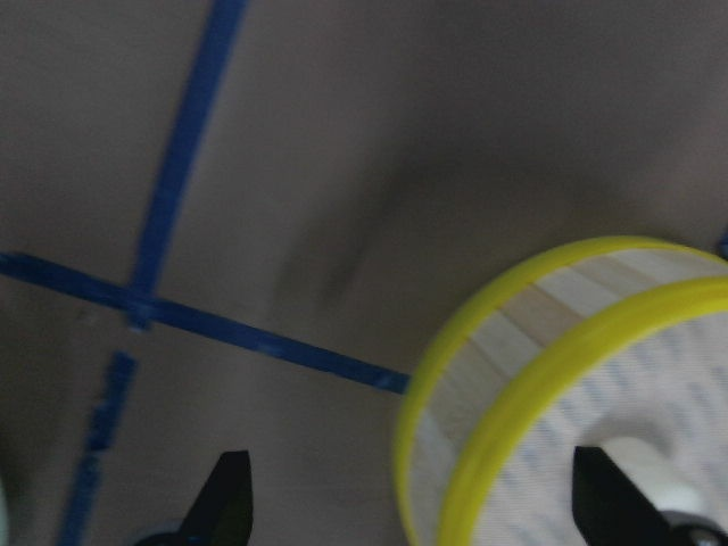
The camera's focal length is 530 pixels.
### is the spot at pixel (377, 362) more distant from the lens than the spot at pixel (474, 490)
Yes

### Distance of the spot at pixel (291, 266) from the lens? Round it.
0.21 m

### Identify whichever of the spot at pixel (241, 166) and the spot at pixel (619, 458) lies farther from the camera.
The spot at pixel (619, 458)

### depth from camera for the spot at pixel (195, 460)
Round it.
0.22 m

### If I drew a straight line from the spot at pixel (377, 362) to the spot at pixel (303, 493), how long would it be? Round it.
0.07 m

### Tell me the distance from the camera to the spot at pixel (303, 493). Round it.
0.24 m

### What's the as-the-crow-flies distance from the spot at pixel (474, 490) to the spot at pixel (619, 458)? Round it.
0.11 m

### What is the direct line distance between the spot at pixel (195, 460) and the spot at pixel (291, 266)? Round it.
0.09 m

